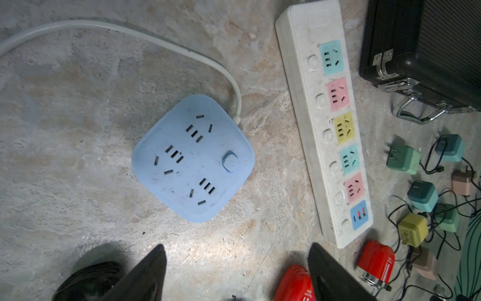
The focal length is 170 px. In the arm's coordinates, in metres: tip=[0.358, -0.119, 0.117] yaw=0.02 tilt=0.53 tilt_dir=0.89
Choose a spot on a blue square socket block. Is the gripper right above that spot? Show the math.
Blue square socket block: at (192, 158)
Where the gripper would land: (210, 203)
Error right in the picture ≈ -0.016 m
Error up in the picture ≈ 0.042 m
Picture right, in the arm's axes = (cos(yaw), sin(yaw)) = (cos(0.02), sin(0.02)) = (1.000, 0.020)
Picture up, in the arm's axes = (-sin(yaw), cos(yaw)) = (-0.020, 1.000)
Move = error right × picture right + error up × picture up = -0.016 × (1.000, 0.020) + 0.042 × (-0.020, 1.000) = (-0.017, 0.042) m
New position = tip + move = (0.358, -0.119) + (-0.017, 0.042) = (0.341, -0.077) m
Length of the move = √((-0.017)² + 0.042²) = 0.045 m
Lined up (within 0.02 m)? 0.045 ≥ 0.02, so no
